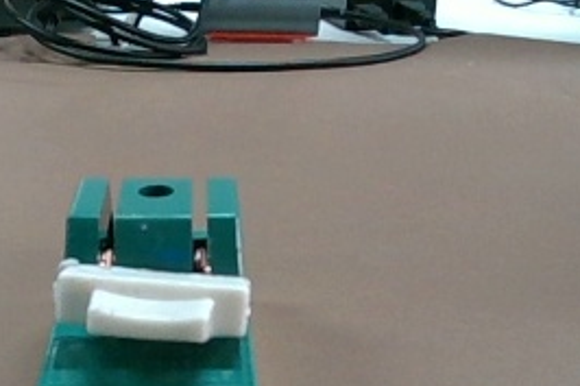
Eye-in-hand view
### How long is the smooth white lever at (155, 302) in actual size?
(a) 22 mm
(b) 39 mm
b

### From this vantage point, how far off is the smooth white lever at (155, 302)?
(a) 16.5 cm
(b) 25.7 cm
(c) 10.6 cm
a

